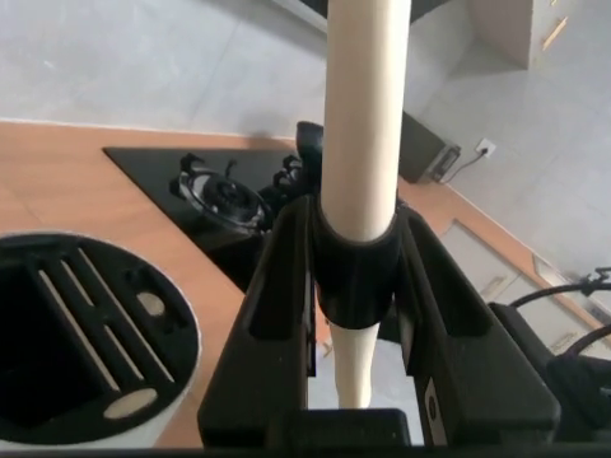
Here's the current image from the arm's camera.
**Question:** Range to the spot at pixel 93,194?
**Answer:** It's about 2.0 feet away.

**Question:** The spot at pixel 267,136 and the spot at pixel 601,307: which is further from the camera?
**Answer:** Farther: the spot at pixel 601,307

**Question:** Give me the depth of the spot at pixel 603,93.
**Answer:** It's about 4.6 feet away.

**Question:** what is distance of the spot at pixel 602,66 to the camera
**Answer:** Close to 4.6 feet.

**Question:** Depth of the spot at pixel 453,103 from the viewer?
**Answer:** 5.5 feet or so.

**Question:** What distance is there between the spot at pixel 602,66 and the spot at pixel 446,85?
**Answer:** 1.8 feet or so.

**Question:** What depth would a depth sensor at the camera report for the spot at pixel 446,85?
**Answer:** About 5.5 feet.

